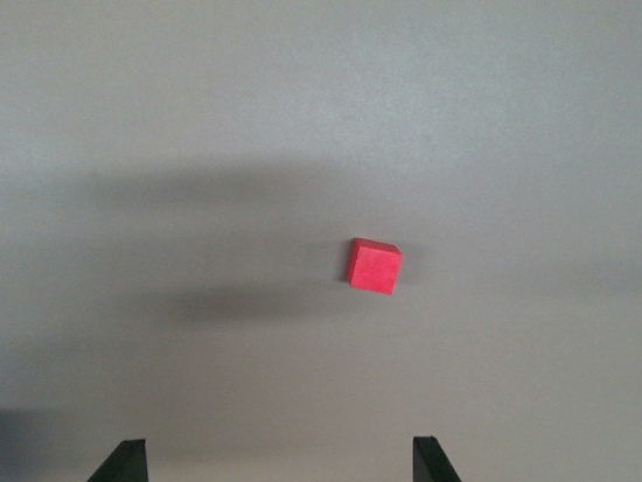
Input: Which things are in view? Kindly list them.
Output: A red cube, a grey surface and two dark gripper fingertips are in view.
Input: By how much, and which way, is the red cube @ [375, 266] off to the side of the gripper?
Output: Right: 6.4 cm
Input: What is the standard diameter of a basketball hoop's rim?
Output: 18 inches (about 46 cm).
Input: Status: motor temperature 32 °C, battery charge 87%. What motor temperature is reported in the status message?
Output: The reported motor temperature is 32 °C.
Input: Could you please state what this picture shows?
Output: The picture shows a red cube on a plain grey surface, viewed from above a gripper whose two dark fingertips appear at the bottom edge.
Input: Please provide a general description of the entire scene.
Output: A small red cube rests on a plain, smooth grey surface, with soft shadows spread across the surface. The dark tips of two gripper fingers are visible along the bottom edge. The rest of the surface appears empty.
